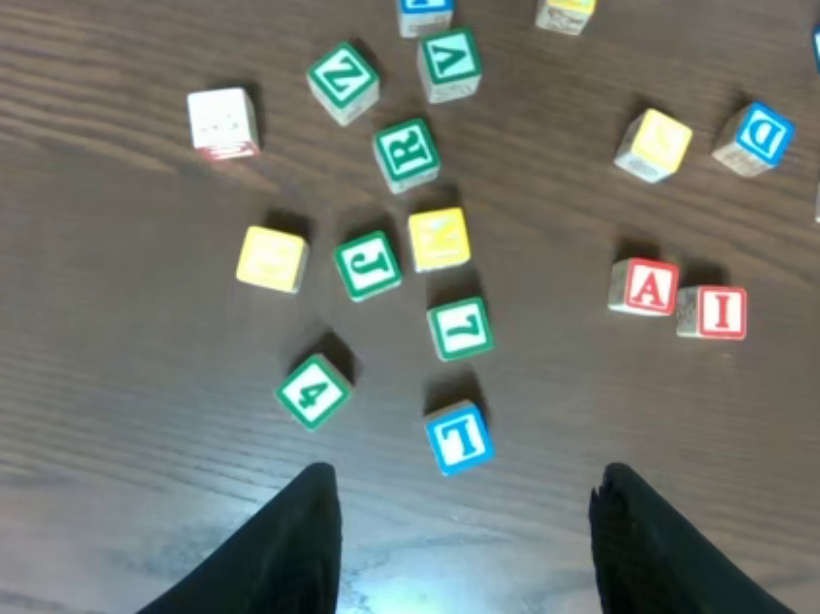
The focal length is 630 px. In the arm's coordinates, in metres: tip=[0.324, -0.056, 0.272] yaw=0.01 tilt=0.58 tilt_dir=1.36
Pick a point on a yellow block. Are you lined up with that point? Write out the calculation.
Yellow block: pixel (439, 227)
Going straight down, the gripper lands at: (393, 384)
Gap right in the picture ≈ 0.023 m
Gap up in the picture ≈ 0.089 m
Picture right, in the arm's axes = (cos(yaw), sin(yaw)) = (cos(0.01), sin(0.01)) = (1.000, 0.010)
Picture up, in the arm's axes = (-sin(yaw), cos(yaw)) = (-0.010, 1.000)
Move = gap right · picture right + gap up · picture up = 0.023 · (1.000, 0.010) + 0.089 · (-0.010, 1.000) = (0.022, 0.089) m
New position = tip + move = (0.324, -0.056) + (0.022, 0.089) = (0.346, 0.033) m
Length of the move = √(0.022² + 0.089²) = 0.092 m
Lined up (within 0.02 m)? 0.092 ≥ 0.02, so no
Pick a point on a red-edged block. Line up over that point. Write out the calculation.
Red-edged block: pixel (644, 277)
Going straight down, the gripper lands at: (393, 384)
Gap right in the picture ≈ 0.142 m
Gap up in the picture ≈ 0.063 m
Picture right, in the arm's axes = (cos(yaw), sin(yaw)) = (cos(0.01), sin(0.01)) = (1.000, 0.010)
Picture up, in the arm's axes = (-sin(yaw), cos(yaw)) = (-0.010, 1.000)
Move = gap right · picture right + gap up · picture up = 0.142 · (1.000, 0.010) + 0.063 · (-0.010, 1.000) = (0.141, 0.064) m
New position = tip + move = (0.324, -0.056) + (0.141, 0.064) = (0.465, 0.008) m
Length of the move = √(0.141² + 0.064²) = 0.155 m
Lined up to begin with (within 0.02 m)? 0.155 ≥ 0.02, so no
